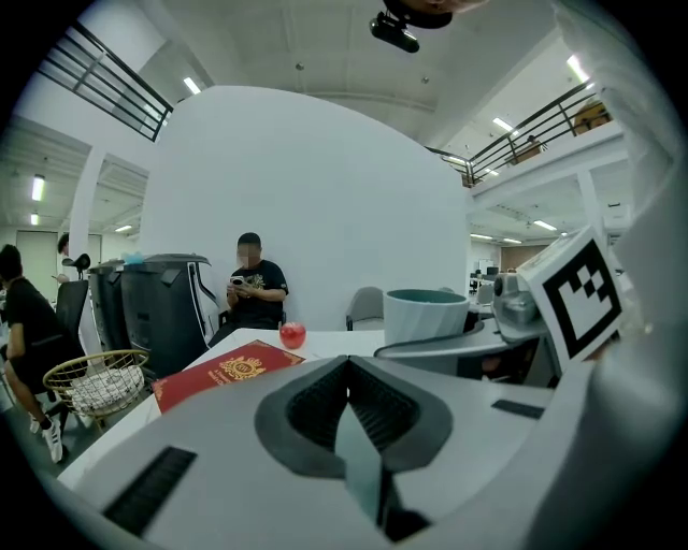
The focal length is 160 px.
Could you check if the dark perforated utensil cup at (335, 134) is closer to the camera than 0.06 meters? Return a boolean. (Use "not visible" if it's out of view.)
not visible
